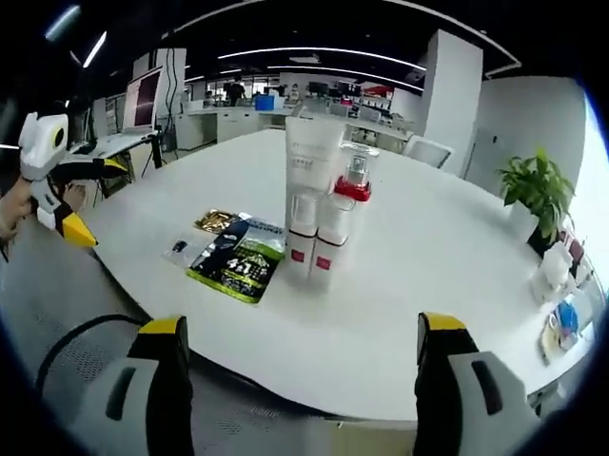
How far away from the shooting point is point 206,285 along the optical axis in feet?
0.744

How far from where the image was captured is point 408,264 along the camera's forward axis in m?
0.289

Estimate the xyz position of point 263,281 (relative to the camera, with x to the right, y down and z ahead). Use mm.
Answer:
(-49, 67, 242)

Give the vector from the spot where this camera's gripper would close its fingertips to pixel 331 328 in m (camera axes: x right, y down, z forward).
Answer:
(0.021, 0.055, 0.072)

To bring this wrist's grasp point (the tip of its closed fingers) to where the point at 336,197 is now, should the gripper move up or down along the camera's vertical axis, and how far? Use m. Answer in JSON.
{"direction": "up", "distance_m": 0.085}

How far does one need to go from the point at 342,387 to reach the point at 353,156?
0.225 metres

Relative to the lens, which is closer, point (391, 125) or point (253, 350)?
point (253, 350)

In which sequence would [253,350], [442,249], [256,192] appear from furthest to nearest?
[256,192], [442,249], [253,350]

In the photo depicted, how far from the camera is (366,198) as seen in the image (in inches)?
7.46

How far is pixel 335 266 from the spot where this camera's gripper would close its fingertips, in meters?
0.083

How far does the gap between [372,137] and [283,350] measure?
14.822 feet

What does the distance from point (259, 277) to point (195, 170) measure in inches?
18.12

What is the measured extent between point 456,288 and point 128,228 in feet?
2.003

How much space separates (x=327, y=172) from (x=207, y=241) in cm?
21.5

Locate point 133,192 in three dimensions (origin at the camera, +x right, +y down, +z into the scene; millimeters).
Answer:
(-470, -100, 408)

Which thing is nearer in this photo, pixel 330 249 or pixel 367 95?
pixel 330 249

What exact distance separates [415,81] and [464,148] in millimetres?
3195

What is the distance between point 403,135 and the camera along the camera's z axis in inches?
93.92

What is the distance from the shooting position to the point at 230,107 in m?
2.815

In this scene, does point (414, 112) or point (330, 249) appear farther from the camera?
point (414, 112)

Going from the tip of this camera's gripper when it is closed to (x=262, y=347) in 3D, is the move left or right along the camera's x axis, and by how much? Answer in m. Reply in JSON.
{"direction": "left", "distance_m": 0.051}

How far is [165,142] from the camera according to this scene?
288.3cm

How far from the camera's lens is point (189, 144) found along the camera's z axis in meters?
3.086

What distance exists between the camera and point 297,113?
6.565ft

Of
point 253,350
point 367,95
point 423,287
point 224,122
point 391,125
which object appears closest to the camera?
point 253,350

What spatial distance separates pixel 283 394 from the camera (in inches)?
5.33

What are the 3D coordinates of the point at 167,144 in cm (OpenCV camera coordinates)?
(-254.3, -158.2, 295.1)
